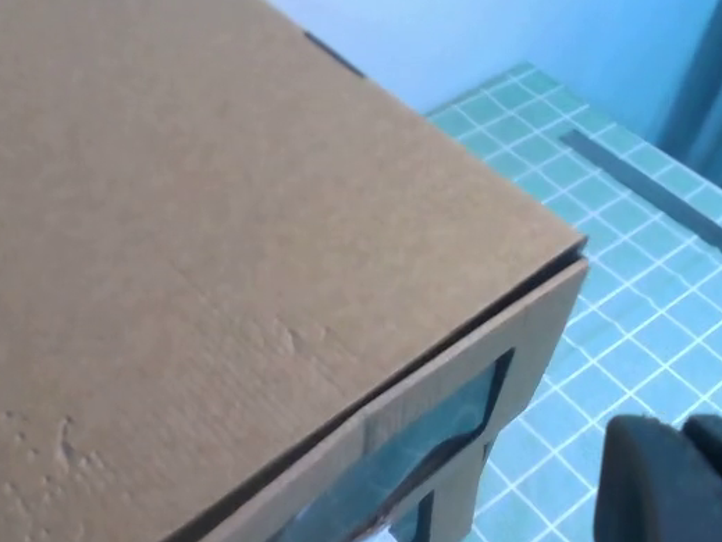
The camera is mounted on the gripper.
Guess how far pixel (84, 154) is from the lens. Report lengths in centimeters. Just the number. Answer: 38.3
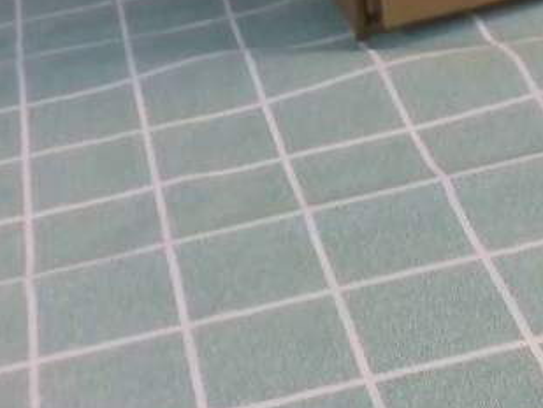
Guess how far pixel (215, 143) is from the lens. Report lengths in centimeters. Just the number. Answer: 40.3
